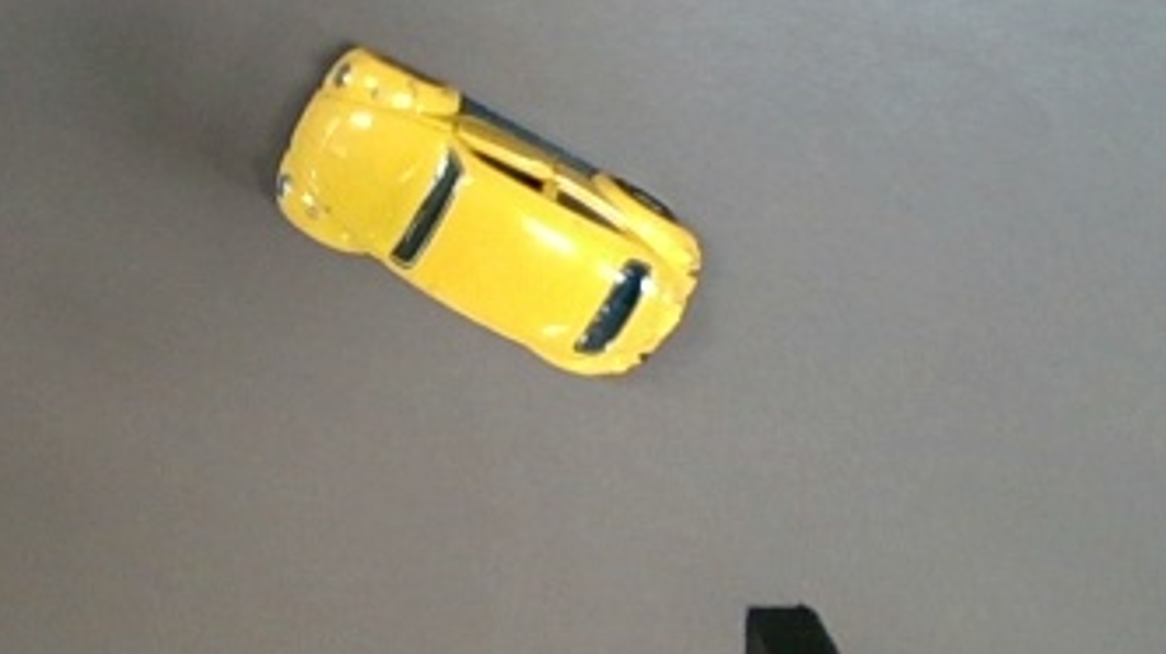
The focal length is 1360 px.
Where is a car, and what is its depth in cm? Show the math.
Position in the image: (491, 218)
Opposite edges: (297, 119), (678, 320)
Apparent span = √((678 − 297)² + (320 − 119)²) = 431 px
Physical span ≈ 9.8 cm
Depth = focal length × physical span / apparent span = 1360 × 9.8 / 431 = 30.9 cm
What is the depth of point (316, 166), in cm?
30.4
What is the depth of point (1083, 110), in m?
0.32
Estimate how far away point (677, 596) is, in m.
0.35
